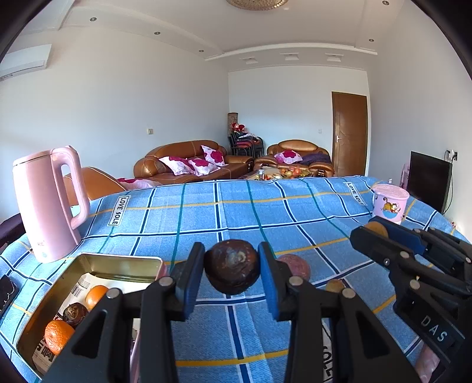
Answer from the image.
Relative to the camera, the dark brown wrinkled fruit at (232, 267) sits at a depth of 0.105 m.
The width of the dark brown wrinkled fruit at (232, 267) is 0.036 m.
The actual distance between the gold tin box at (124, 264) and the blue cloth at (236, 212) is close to 0.238 m.
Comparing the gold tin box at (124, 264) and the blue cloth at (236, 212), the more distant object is the blue cloth.
